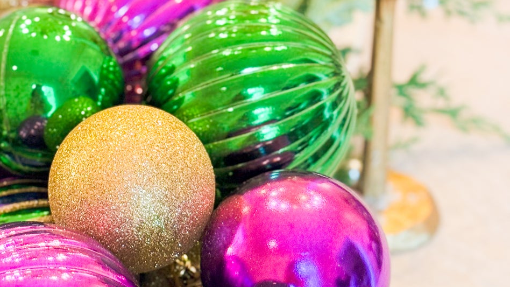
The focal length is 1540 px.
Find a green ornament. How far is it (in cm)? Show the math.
Pixel: (256, 90)
Endpoints: (165, 42), (349, 138)
Size in the image = sqrt((349 - 165)**2 + (138 - 42)**2) = 208 px
Physical size ~ 9.4 cm
Depth = focal length * physical size / size in the image = 1540 * 9.4 / 208 = 69.6 cm
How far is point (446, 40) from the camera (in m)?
0.969
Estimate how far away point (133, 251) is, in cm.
66.1
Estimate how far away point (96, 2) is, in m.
0.766
